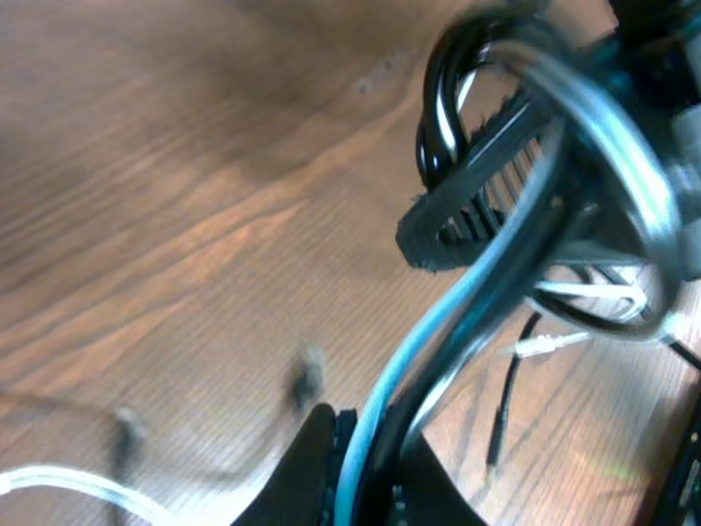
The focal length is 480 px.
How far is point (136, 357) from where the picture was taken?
0.26 metres

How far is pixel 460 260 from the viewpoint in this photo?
0.532ft

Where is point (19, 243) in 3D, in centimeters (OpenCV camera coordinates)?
(-17.5, -1.0, 25.4)

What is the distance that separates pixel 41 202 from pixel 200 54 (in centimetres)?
14.1

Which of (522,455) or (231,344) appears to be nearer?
(231,344)

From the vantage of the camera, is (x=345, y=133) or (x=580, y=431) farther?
(x=580, y=431)

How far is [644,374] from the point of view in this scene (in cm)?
43.5

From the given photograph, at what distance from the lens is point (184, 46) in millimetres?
320

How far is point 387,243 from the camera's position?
35.0 cm

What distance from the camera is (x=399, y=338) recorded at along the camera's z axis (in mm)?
336

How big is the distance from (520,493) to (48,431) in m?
0.31

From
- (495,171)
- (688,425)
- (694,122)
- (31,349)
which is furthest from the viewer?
(688,425)

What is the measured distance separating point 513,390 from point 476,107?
0.808 feet

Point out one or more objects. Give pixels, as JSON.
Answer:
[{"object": "pale white cable", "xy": [438, 313]}, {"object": "black cable", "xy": [444, 88]}]

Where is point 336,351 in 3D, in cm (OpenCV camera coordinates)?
(-0.9, 5.8, 31.4)

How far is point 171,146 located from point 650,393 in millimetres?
459

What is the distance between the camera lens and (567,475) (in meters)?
0.37

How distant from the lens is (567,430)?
0.38m
